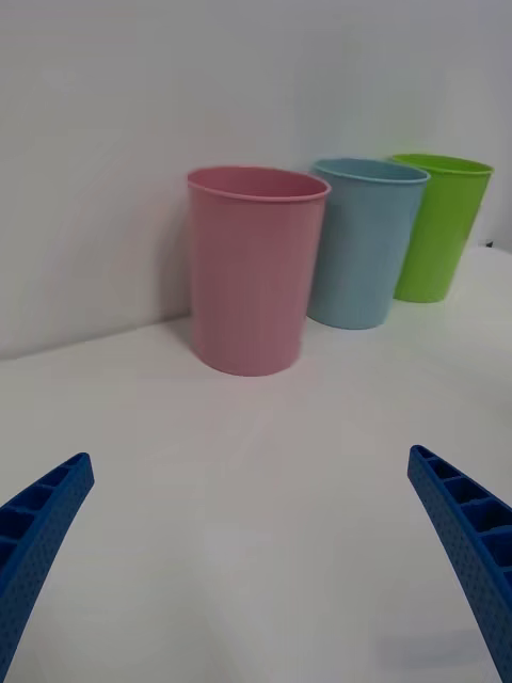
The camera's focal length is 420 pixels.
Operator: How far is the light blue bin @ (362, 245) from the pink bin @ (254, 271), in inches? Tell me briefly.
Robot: Best guess: 7.8 inches.
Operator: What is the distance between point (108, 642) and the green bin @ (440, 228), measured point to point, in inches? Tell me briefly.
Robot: Looks like 26.4 inches.
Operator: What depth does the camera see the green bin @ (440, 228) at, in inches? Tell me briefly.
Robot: That's 26.1 inches.
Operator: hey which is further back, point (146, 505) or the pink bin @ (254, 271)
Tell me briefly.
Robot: I think the pink bin @ (254, 271).
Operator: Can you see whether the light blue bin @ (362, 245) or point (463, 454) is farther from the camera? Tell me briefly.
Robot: The more distant is the light blue bin @ (362, 245).
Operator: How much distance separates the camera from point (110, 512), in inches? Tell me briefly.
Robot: It's about 13.9 inches away.
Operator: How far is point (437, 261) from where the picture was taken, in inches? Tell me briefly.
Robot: 27.4 inches, roughly.
